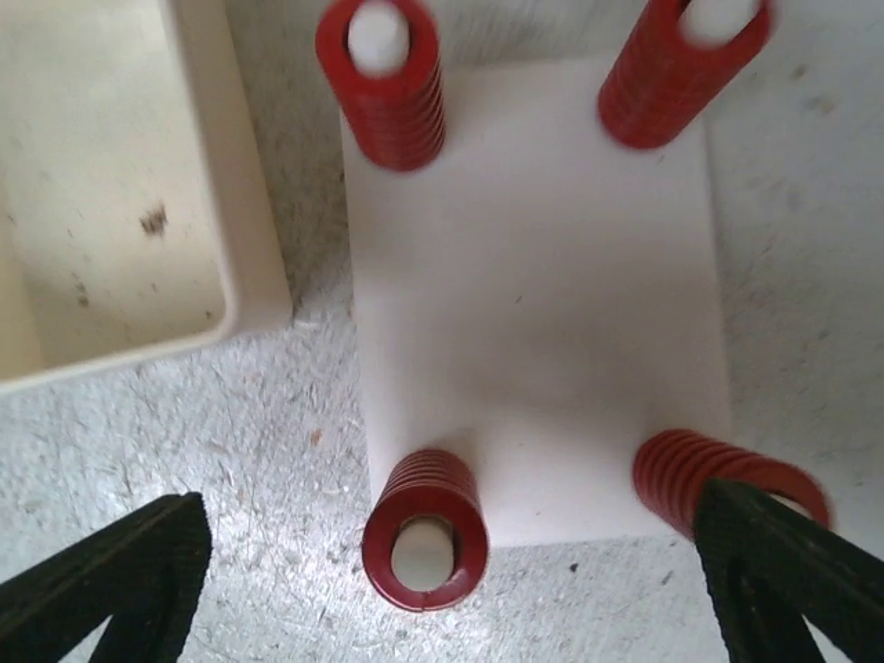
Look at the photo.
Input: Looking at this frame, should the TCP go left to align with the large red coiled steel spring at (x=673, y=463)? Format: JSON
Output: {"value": false}
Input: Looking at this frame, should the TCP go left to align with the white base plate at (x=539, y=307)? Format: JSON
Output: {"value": false}
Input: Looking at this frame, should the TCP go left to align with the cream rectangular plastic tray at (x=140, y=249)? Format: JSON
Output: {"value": true}
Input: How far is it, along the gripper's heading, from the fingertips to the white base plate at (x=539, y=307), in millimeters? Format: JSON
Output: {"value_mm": 102}
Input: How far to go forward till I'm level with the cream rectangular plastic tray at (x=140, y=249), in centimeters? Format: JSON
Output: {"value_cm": 11.0}
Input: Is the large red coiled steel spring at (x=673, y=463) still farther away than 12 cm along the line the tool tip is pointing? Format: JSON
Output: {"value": false}
